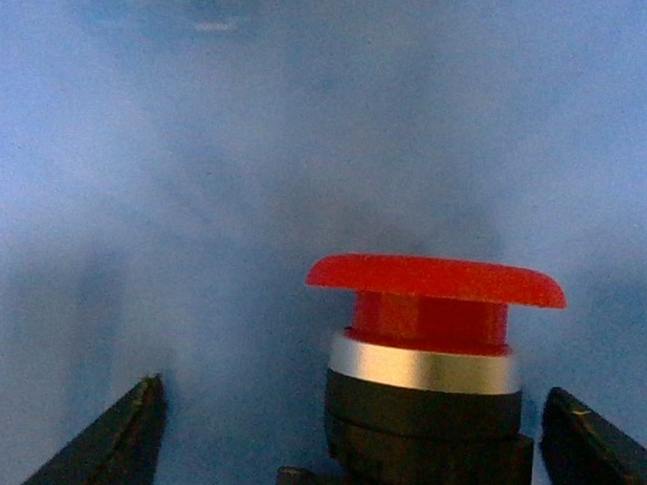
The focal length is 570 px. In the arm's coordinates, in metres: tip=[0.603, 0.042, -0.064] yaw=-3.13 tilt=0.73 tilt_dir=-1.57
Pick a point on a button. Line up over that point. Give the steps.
Button: at (436, 342)
Spot straight below the gripper: (342, 384)
Offset right in the image ≈ 0.012 m
Offset up in the image ≈ 0.006 m
Image right, in the arm's axes = (cos(yaw), sin(yaw)) = (cos(-3.13), sin(-3.13)) = (-1.000, -0.012)
Image up, in the arm's axes = (-sin(yaw), cos(yaw)) = (0.012, -1.000)
Move = offset right × image right + offset up × image up = 0.012 × (-1.000, -0.012) + 0.006 × (0.012, -1.000) = (-0.012, -0.006) m
Goal = tip + move = (0.603, 0.042) + (-0.012, -0.006) = (0.591, 0.036) m
Length of the move = √((-0.012)² + (-0.006)²) = 0.013 m
Already lined up (within 0.02 m)? 0.013 < 0.02, so yes
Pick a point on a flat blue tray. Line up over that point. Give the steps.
Flat blue tray: at (53, 172)
Spot straight below the gripper: (342, 384)
Offset right in the image ≈ -0.058 m
Offset up in the image ≈ 0.040 m
Image right, in the arm's axes = (cos(yaw), sin(yaw)) = (cos(-3.13), sin(-3.13)) = (-1.000, -0.012)
Image up, in the arm's axes = (-sin(yaw), cos(yaw)) = (0.012, -1.000)
Move = offset right × image right + offset up × image up = -0.058 × (-1.000, -0.012) + 0.040 × (0.012, -1.000) = (0.058, -0.039) m
Goal = tip + move = (0.603, 0.042) + (0.058, -0.039) = (0.661, 0.003) m
Length of the move = √(0.058² + (-0.039)²) = 0.070 m
Already lined up (within 0.02 m)? 0.070 ≥ 0.02, so no
